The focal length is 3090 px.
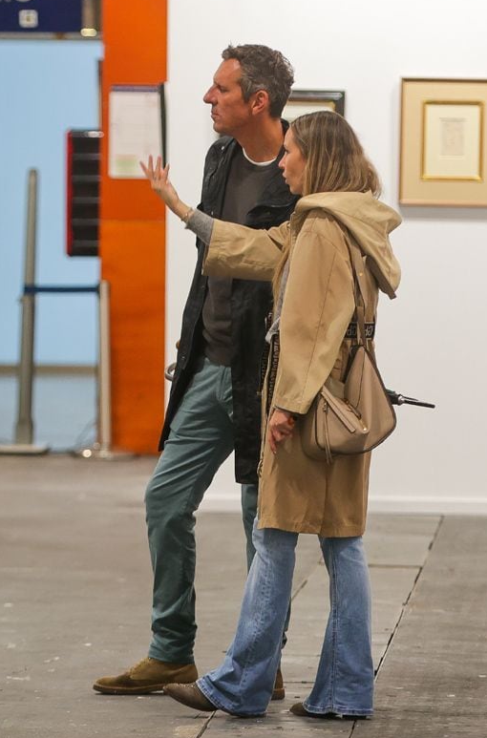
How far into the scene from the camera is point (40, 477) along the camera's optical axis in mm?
17016

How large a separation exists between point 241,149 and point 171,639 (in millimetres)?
1293

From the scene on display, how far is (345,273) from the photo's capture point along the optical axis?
715 centimetres

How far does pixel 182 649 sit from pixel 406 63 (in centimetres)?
689

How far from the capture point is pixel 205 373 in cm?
795

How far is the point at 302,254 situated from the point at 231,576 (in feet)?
14.8

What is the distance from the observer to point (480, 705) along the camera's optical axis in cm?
788

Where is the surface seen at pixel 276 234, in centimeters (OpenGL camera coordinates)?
(8, 33, -757)

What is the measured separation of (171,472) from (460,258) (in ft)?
22.4

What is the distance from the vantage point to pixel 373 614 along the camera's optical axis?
399 inches

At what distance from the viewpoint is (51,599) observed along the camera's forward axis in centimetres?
1072

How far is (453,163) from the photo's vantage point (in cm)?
1463

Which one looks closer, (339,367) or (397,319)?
(339,367)

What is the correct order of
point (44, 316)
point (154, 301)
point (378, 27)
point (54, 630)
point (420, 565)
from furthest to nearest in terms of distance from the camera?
point (44, 316) → point (154, 301) → point (378, 27) → point (420, 565) → point (54, 630)

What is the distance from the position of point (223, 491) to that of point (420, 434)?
99cm

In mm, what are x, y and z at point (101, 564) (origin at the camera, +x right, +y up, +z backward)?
(-552, -762, -12007)

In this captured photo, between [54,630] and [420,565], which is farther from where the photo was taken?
[420,565]

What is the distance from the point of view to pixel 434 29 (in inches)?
573

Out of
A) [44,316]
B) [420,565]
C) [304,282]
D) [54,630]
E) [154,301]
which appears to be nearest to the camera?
[304,282]

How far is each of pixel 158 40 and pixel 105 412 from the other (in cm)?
230

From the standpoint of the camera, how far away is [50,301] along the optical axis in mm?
33568

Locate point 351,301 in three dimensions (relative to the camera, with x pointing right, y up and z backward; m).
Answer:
(0.25, 0.16, -7.16)
